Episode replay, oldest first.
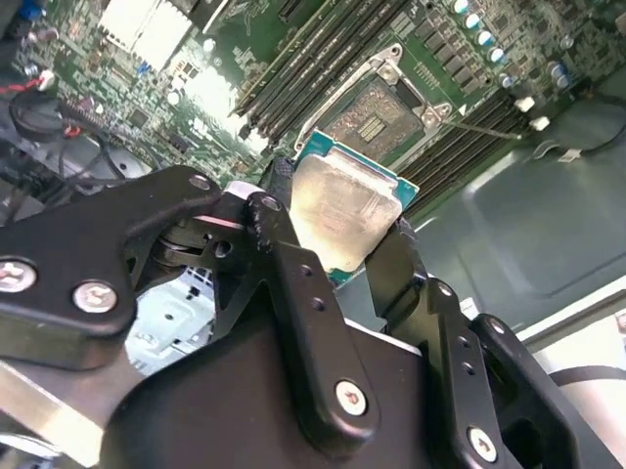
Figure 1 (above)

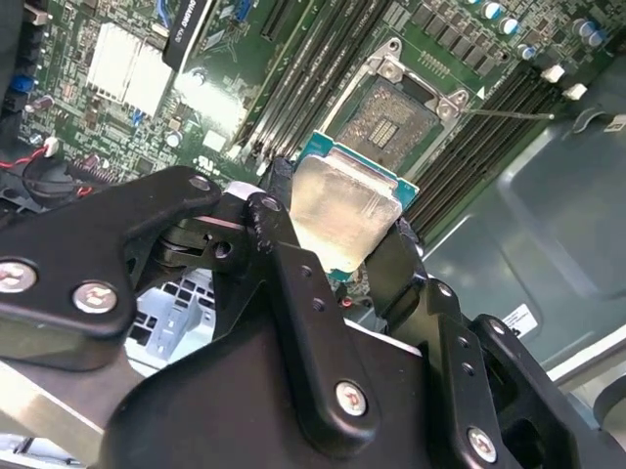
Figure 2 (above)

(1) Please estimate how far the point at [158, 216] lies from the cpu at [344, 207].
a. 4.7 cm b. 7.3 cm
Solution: b
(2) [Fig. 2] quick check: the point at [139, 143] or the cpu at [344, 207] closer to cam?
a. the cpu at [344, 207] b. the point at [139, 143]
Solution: a
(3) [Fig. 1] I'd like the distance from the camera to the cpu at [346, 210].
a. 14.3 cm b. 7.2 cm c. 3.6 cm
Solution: a
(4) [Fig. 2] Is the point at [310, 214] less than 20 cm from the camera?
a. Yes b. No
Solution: a
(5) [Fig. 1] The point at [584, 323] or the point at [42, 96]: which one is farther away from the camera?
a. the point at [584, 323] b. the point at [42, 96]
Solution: b
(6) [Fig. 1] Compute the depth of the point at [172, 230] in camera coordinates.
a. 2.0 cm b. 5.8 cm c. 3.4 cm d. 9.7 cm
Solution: d
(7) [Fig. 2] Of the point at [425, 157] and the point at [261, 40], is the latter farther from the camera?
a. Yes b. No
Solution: b
